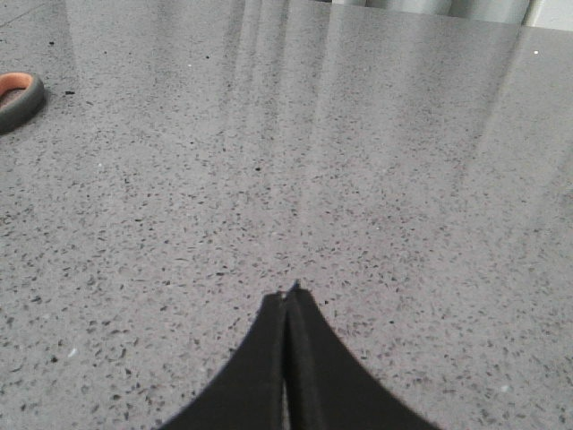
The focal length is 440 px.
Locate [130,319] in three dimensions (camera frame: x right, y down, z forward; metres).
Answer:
(-0.057, 0.041, 0.159)

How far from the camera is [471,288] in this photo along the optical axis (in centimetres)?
18.9

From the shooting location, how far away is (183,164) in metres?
0.242

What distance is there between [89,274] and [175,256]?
0.109 ft

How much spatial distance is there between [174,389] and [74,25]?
381 mm

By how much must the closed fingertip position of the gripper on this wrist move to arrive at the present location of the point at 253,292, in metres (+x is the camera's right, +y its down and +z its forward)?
(-0.015, 0.003, 0.057)

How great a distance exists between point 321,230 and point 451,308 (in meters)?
0.066

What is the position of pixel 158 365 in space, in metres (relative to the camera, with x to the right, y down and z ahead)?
(-0.044, 0.053, 0.146)

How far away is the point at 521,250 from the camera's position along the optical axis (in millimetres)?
213

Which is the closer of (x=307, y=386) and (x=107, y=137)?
(x=307, y=386)

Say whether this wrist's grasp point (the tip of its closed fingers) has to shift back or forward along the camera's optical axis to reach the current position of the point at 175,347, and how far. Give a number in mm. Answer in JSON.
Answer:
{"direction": "forward", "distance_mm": 35}

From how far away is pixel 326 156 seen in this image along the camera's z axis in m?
0.265

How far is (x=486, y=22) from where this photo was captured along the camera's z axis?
57.1 cm

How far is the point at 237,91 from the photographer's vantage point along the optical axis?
1.069ft

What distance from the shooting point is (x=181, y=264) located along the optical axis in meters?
0.182

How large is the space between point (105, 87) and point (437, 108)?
0.800ft

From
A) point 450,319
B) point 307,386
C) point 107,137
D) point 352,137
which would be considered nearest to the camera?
point 307,386

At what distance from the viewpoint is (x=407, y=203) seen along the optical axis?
0.766ft

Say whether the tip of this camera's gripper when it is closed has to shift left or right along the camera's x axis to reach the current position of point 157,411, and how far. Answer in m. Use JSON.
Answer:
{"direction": "left", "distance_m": 0.041}

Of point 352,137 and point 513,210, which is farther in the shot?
point 352,137

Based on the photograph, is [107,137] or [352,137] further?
[352,137]

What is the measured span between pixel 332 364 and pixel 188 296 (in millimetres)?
103

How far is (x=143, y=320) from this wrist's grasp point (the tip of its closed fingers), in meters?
0.068

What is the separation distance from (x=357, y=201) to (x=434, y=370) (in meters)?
0.098

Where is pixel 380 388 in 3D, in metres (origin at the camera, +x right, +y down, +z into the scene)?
(0.015, 0.030, 0.071)

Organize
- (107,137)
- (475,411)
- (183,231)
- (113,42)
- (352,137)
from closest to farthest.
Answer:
(475,411)
(183,231)
(107,137)
(352,137)
(113,42)

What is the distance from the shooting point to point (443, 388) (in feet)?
0.492
